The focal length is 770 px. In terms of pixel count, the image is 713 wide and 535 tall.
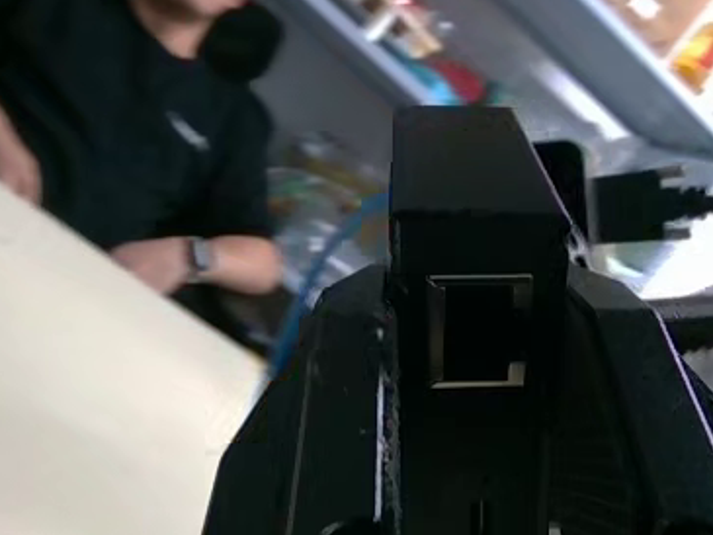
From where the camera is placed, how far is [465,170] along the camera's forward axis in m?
0.096

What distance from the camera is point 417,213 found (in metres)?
0.085

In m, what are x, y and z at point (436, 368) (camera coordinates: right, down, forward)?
(0.010, 0.012, 0.092)

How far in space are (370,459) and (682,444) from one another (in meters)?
0.026

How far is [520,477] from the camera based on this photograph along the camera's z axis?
0.318 feet

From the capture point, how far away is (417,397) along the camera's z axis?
9.4 centimetres

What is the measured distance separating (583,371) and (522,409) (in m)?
0.018

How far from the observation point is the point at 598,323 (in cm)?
7.8

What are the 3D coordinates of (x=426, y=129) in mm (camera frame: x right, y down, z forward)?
(10, -20, 110)

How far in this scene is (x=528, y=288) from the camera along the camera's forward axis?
0.287ft

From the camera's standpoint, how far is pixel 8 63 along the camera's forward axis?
100.1cm

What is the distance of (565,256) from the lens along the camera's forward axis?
8.6cm

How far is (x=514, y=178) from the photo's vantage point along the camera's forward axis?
0.094 m

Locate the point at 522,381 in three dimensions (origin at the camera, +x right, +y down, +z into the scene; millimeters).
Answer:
(20, 14, 94)

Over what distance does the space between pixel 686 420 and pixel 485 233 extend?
0.096 ft
